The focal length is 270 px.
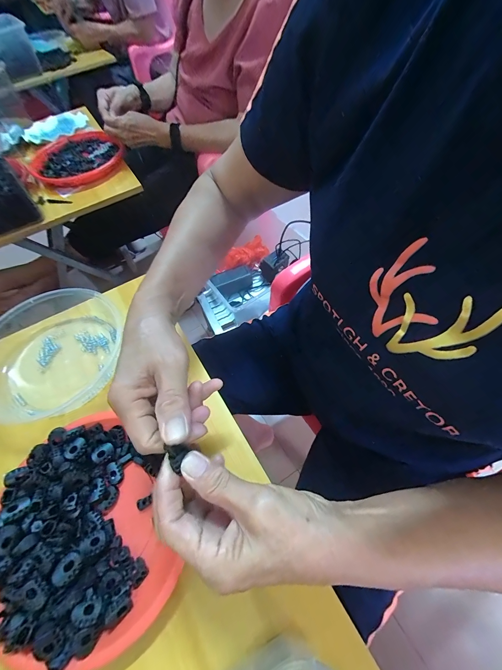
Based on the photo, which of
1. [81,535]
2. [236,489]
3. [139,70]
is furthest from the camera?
[139,70]

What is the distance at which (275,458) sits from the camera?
0.764 metres

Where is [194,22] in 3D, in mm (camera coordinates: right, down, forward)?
(-130, -721, 614)

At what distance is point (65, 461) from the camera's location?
270mm

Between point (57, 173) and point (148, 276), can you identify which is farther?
point (57, 173)

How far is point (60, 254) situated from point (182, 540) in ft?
3.064

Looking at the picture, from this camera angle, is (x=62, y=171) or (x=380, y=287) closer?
(x=380, y=287)

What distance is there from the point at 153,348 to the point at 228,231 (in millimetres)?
184

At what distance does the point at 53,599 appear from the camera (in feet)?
0.708

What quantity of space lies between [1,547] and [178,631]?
0.567ft

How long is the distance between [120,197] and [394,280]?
0.681m

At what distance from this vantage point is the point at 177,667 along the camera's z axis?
220 millimetres

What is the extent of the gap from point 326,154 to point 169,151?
0.676 m

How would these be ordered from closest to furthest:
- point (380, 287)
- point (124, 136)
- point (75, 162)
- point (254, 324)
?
point (380, 287)
point (254, 324)
point (124, 136)
point (75, 162)

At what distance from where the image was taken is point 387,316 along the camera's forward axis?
0.683ft

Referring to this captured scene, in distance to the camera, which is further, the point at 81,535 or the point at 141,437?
the point at 81,535

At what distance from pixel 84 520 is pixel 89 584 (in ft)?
0.165

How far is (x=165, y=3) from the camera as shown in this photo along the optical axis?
106.0 cm

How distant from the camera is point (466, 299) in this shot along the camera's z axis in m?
0.163

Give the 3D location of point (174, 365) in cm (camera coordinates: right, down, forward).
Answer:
(-5.9, 2.4, 20.7)

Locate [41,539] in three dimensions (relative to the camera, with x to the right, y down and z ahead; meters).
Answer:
(-0.187, 0.182, 0.237)

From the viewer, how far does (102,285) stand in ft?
3.658

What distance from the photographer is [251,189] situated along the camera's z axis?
0.308 meters
